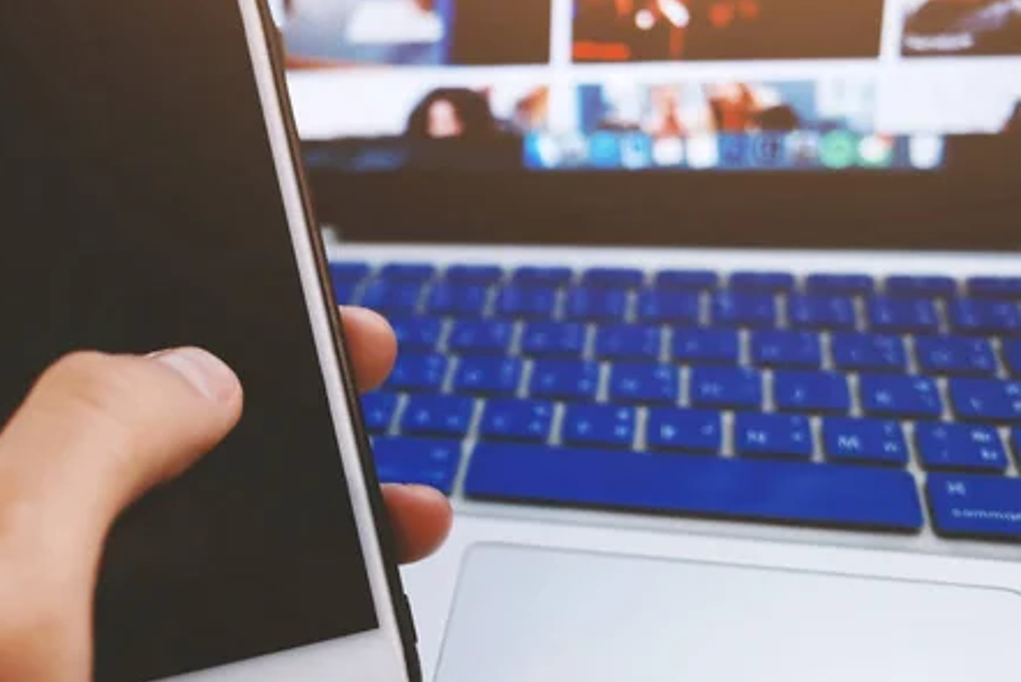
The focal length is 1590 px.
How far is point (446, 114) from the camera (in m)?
0.398
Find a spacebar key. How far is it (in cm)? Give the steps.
Pixel: (696, 486)
Edge pixels: (470, 468), (922, 509)
Apparent span = √((922 - 470)² + (509 - 468)²) = 454 px
True span ≈ 8.8 cm
Distance = focal length · true span / apparent span = 1590 · 8.8 / 454 = 30.8 cm
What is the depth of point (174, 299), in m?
0.251
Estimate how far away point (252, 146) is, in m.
0.260
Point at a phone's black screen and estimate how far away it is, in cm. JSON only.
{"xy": [116, 255], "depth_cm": 25.1}
